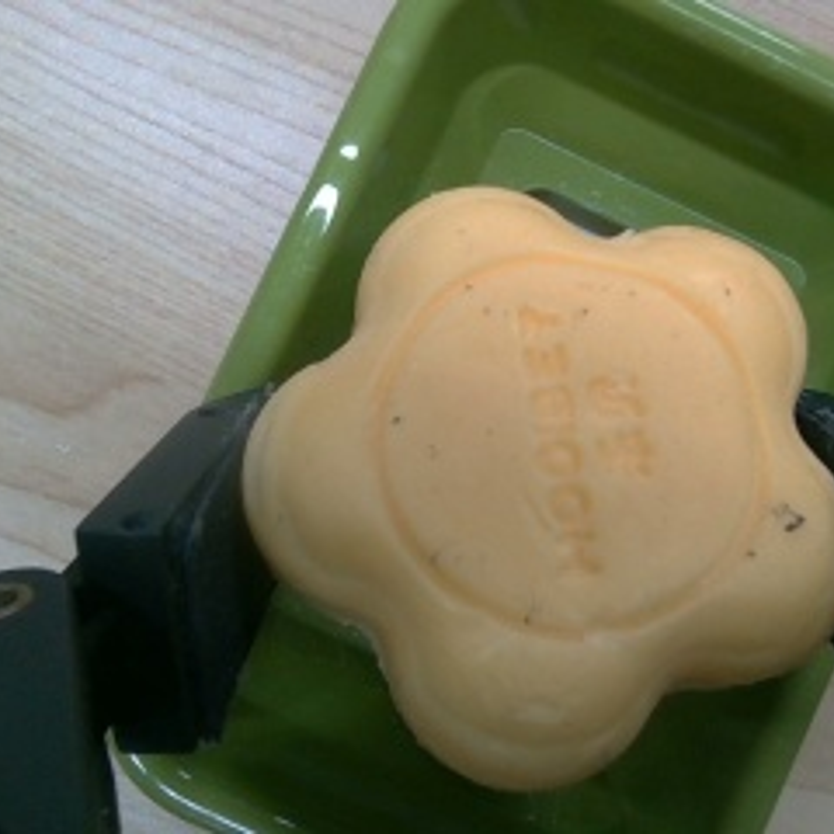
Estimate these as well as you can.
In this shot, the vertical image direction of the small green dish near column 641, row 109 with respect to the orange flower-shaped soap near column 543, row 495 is up.
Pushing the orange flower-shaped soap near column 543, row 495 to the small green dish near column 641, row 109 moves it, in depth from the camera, farther
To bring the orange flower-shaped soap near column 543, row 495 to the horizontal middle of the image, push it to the left.
